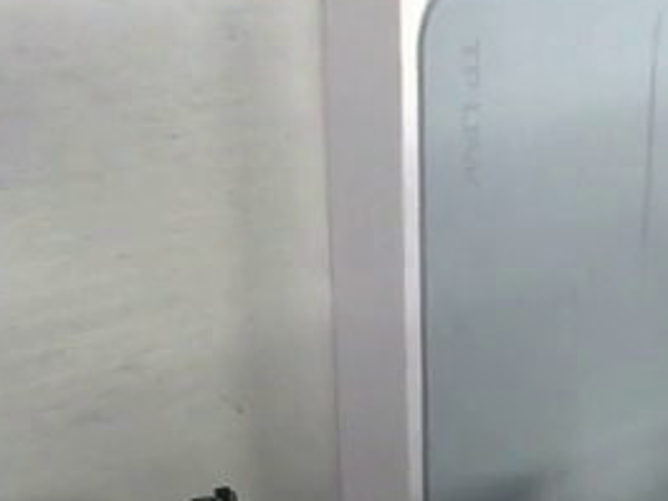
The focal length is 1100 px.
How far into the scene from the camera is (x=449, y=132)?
15.0 centimetres

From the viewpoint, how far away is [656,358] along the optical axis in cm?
17.4

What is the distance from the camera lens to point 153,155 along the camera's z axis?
0.155 metres

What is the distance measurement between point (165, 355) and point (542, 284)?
2.19 inches

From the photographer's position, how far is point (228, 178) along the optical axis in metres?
0.161

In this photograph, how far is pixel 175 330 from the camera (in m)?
0.160

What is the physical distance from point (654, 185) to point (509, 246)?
28mm

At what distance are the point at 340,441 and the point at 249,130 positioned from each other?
2.00 inches

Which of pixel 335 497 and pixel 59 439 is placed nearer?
pixel 59 439

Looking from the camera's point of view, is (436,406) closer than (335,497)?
Yes

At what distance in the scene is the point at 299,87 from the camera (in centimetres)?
16.4

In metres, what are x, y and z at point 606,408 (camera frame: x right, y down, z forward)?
(0.044, 0.025, 0.170)

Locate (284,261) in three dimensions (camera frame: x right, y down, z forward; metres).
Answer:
(-0.007, 0.002, 0.166)

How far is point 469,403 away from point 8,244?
66 mm

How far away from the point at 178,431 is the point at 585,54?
0.080m

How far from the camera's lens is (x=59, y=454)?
0.155 meters

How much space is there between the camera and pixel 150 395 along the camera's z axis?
160 millimetres

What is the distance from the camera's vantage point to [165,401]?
0.161 m

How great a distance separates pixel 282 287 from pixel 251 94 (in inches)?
1.10

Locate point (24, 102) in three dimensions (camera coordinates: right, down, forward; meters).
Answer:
(-0.038, -0.018, 0.147)
